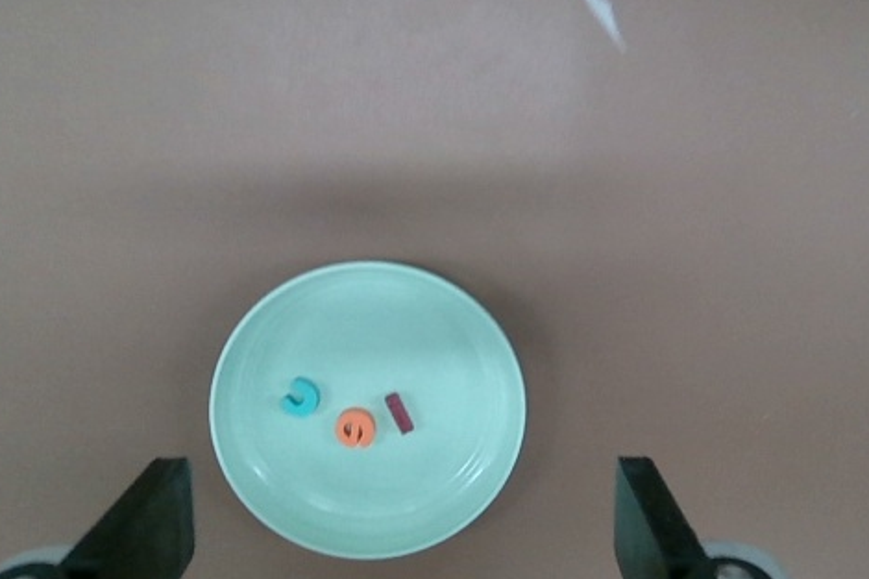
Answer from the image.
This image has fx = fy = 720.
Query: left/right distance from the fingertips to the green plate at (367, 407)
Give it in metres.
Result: It comes to 0.045m to the left.
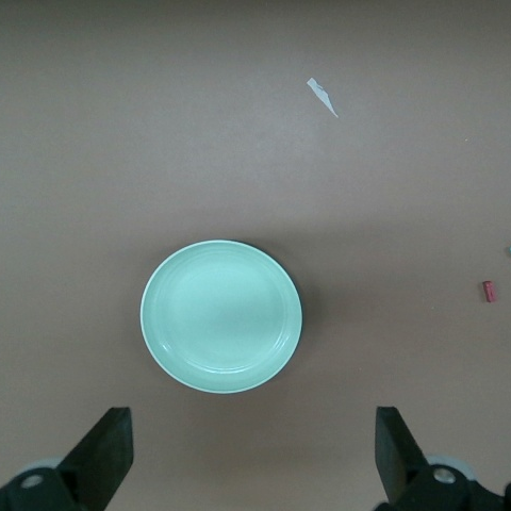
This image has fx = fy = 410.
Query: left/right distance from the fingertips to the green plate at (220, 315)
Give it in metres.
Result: It comes to 0.067m to the left.
